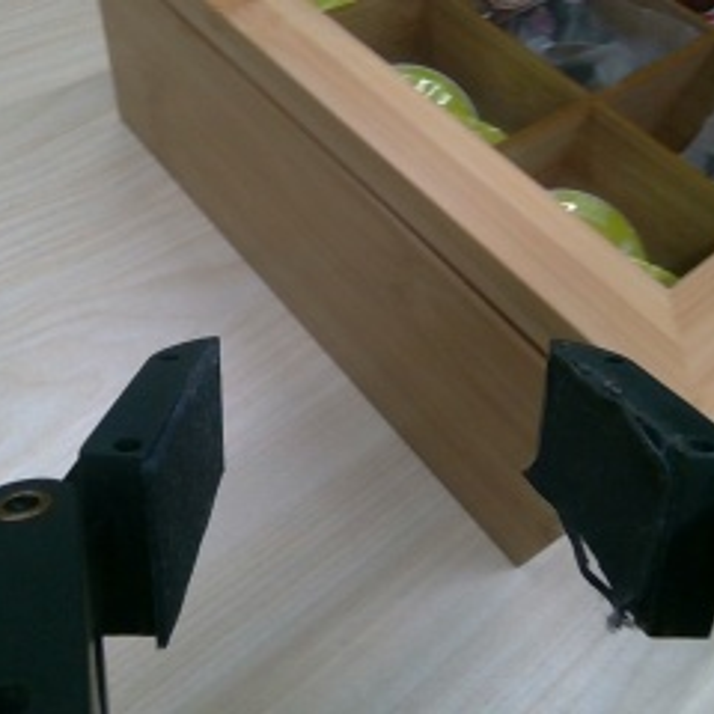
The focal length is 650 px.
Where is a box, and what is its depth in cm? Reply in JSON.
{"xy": [397, 224], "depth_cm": 15.0}
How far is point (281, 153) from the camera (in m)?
0.176
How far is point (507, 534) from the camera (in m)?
0.179
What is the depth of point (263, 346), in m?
0.215
